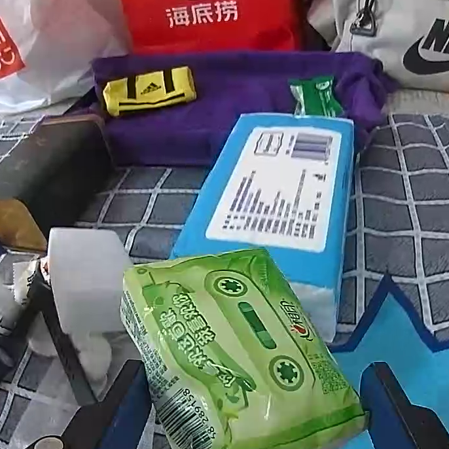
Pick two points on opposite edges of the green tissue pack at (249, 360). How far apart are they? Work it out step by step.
True span ≈ 5.0 cm
Endpoints: (154, 403), (315, 331)
Apparent span = √((315 - 154)² + (403 - 331)²) = 176 px
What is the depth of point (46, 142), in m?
0.307
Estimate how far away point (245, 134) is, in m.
0.277
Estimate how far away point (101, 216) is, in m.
0.326
